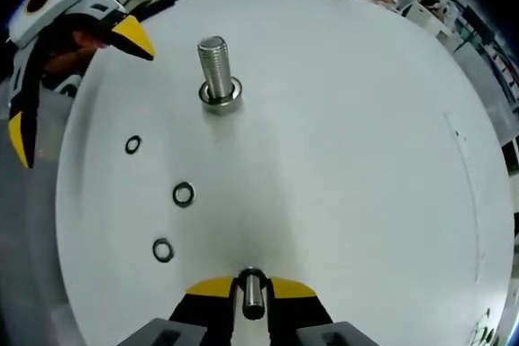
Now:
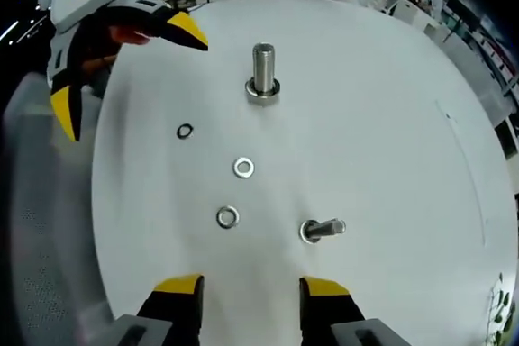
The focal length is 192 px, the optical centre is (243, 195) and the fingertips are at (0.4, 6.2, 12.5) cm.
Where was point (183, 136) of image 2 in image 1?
[130, 151]
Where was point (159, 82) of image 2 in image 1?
[123, 86]
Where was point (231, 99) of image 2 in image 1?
[186, 107]
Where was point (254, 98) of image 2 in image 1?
[208, 106]
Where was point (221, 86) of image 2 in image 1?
[179, 91]
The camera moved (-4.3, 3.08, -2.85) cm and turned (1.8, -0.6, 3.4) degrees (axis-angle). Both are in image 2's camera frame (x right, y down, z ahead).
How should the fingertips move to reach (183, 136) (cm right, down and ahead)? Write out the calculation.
Same point in image 1: (130, 151)
Lens distortion: too large to triangulate
Depth ≈ 18.4 cm
Right of the camera ≈ -6.2 cm
Down from the camera ≈ -6.0 cm
From the fingertips = (right, down, depth) − fingertips = (-6.2, -6.0, 18.4) − (0.4, 6.2, 12.5) = (-6.6, -12.2, 5.9) cm
Between the fingers? no
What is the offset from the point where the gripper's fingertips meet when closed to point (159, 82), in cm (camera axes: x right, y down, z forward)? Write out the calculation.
Same point in image 1: (123, 86)
Lens distortion: too large to triangulate
Depth ≈ 21.2 cm
Right of the camera ≈ -11.5 cm
Down from the camera ≈ -15.5 cm
From the fingertips = (right, down, depth) − fingertips = (-11.5, -15.5, 21.2) − (0.4, 6.2, 12.5) = (-11.9, -21.7, 8.7) cm
Between the fingers? no
